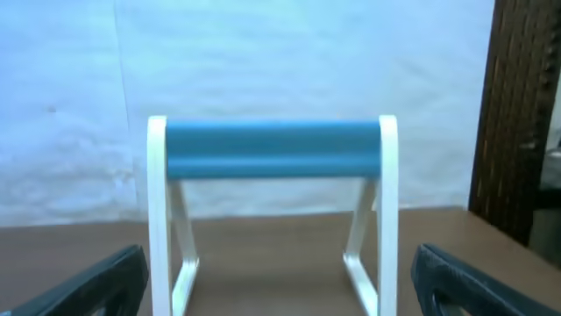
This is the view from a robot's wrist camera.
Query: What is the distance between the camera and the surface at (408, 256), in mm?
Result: about 546 mm
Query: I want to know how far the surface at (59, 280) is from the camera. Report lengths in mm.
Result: about 475 mm
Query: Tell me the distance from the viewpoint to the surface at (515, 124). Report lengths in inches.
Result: about 27.5 in
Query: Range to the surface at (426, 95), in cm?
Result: about 66.0 cm
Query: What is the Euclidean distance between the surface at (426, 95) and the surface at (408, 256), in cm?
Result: about 36.5 cm
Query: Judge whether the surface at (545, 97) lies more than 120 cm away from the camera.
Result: no
